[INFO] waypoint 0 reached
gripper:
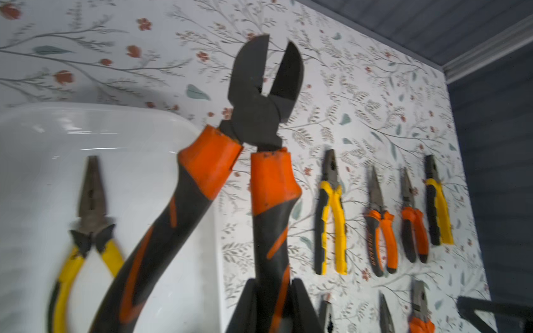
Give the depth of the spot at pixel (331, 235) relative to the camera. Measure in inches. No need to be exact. About 13 inches from the camera.
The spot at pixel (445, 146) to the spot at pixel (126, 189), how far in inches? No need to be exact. It's about 26 inches.
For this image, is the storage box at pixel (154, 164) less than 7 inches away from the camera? no
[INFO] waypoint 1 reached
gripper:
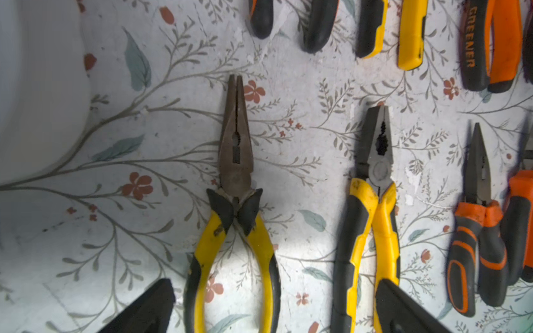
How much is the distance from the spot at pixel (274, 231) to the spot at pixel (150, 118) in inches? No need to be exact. Estimated: 4 inches.
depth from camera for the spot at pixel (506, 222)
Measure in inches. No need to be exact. The depth is 8 inches.
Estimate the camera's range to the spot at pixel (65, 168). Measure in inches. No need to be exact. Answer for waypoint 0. 8 inches.
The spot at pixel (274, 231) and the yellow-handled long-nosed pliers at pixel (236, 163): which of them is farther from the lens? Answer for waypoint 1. I think the spot at pixel (274, 231).
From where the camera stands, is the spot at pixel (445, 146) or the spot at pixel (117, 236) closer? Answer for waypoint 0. That would be the spot at pixel (117, 236).
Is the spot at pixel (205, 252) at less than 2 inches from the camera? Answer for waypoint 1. no
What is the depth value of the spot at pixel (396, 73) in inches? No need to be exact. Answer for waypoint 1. It's roughly 7 inches from the lens.
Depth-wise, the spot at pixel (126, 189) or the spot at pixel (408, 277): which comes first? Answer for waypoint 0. Going with the spot at pixel (126, 189).
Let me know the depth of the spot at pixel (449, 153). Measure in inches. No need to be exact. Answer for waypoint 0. That's 20 inches.
